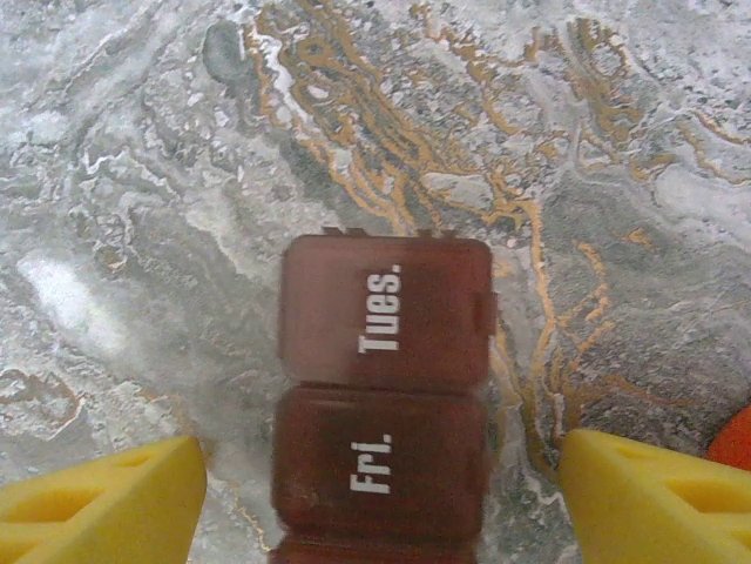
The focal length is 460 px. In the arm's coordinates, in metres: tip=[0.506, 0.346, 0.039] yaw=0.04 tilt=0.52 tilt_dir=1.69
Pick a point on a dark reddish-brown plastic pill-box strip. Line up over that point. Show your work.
Dark reddish-brown plastic pill-box strip: pixel (381, 353)
Going straight down, the gripper lands at: (382, 456)
Error right in the image: about 0.000 m
Error up in the image: about 0.022 m
Image right, in the arm's axes = (cos(yaw), sin(yaw)) = (cos(0.04), sin(0.04)) = (0.999, 0.040)
Image up, in the arm's axes = (-sin(yaw), cos(yaw)) = (-0.040, 0.999)
Move = error right * image right + error up * image up = 0.000 * (0.999, 0.040) + 0.022 * (-0.040, 0.999) = (-0.001, 0.022) m
Target = tip + move = (0.506, 0.346) + (-0.001, 0.022) = (0.505, 0.368) m
Length of the move = sqrt((-0.001)^2 + 0.022^2) = 0.022 m
Lined up already (within 0.02 m)? 0.022 >= 0.02, so no
